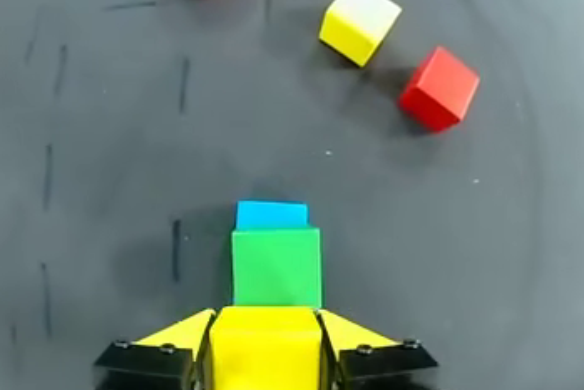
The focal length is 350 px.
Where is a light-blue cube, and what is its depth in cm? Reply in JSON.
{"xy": [271, 215], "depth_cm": 15.1}
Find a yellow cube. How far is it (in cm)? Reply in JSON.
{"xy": [263, 362], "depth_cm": 8.7}
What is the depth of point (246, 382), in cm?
8.6
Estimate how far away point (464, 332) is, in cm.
17.2
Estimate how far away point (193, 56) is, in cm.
18.9
